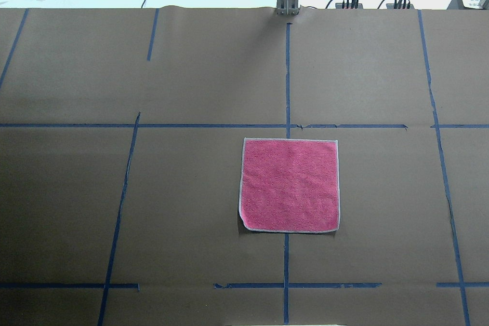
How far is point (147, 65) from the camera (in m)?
0.960
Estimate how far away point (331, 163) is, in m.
0.858
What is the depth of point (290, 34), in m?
1.004
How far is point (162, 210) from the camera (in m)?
0.814
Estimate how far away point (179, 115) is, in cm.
90.2
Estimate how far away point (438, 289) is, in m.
0.758
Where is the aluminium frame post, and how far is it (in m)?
(287, 3), 0.990 m
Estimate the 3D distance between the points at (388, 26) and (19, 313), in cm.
118.3
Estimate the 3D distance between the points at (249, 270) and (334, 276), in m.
0.193
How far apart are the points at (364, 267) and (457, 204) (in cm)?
28.2
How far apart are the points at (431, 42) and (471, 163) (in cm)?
38.7
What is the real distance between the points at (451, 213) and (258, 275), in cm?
48.4
